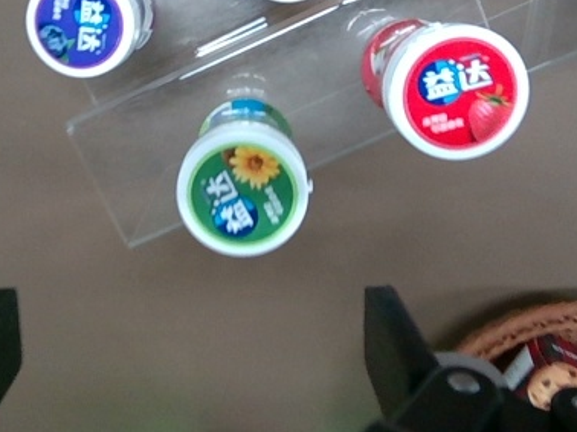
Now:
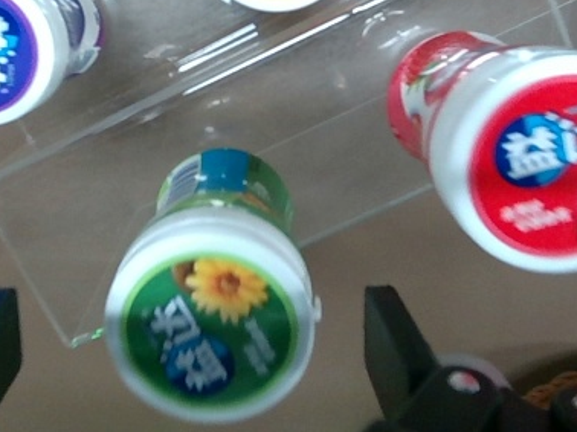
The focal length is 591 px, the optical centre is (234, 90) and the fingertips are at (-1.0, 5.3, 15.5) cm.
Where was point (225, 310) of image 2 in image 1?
[253, 180]
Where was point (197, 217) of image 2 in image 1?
[236, 124]
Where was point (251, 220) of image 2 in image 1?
[269, 128]
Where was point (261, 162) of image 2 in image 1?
[273, 109]
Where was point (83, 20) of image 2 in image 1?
[144, 9]
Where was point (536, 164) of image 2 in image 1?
[443, 90]
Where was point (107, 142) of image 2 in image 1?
[163, 94]
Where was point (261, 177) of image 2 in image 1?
[273, 115]
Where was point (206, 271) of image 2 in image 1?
[242, 154]
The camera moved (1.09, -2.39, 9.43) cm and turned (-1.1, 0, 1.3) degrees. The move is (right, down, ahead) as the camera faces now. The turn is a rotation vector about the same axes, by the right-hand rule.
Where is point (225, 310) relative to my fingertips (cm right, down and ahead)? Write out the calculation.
Same point in image 1: (253, 180)
Lens distortion: small
With the camera's turn undone = (253, 180) rotated by (1.1, 0, -1.3) degrees = (255, 168)
Parallax in y = 168 - 310 = -142 px
Pixels from centre = 168 - 90 = 78 px
Depth = (focal length × move down - pixels from centre × move ahead) / parallax = (591 × (-2.39) - 78 × 9.43) / (-142) = (-1412.49 - 735.54) / (-142) = -2148.03 / (-142) = 15.1 cm
Right of the camera = (x - centre x) × depth / focal length = (225 - 234) × 15.1 / 591 = -0.2 cm
Down from the camera = (y - centre y) × depth / focal length = (310 - 90) × 15.1 / 591 = 5.6 cm
Offset = (right, down, depth) - fingertips = (-0.2, 5.6, 15.1) - (-1.0, 5.3, 15.5) = (0.8, 0.3, -0.4) cm
Between the fingers? yes
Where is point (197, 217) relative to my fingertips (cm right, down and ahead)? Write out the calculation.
Same point in image 1: (236, 124)
Lens distortion: small
With the camera's turn undone = (236, 124) rotated by (1.1, 0, -1.3) degrees = (237, 113)
Parallax in y = 113 - 217 = -104 px
Pixels from centre = 113 - 90 = 23 px
Depth = (focal length × move down - pixels from centre × move ahead) / parallax = (591 × (-2.39) - 23 × 9.43) / (-104) = (-1412.49 - 216.89) / (-104) = -1629.38 / (-104) = 15.7 cm
Right of the camera = (x - centre x) × depth / focal length = (197 - 234) × 15.7 / 591 = -1.0 cm
Down from the camera = (y - centre y) × depth / focal length = (217 - 90) × 15.7 / 591 = 3.4 cm
Offset = (right, down, depth) - fingertips = (-1.0, 3.4, 15.7) - (-1.0, 5.3, 15.5) = (0.0, -1.9, 0.2) cm
Between the fingers? no
